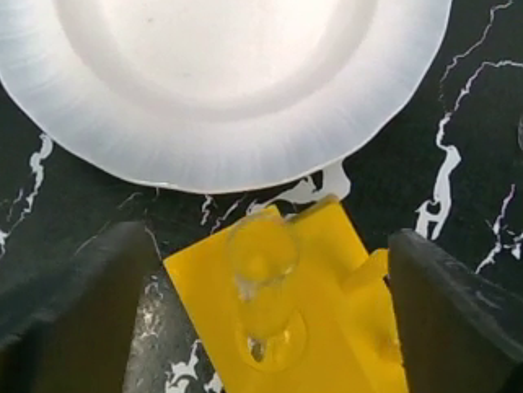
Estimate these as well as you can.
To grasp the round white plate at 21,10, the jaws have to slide left.
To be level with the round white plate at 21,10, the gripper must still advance 14.0 cm.
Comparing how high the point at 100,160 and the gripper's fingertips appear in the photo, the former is higher.
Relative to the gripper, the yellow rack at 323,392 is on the right.
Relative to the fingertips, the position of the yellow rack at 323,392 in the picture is lower.
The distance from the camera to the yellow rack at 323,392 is 18.5 cm.
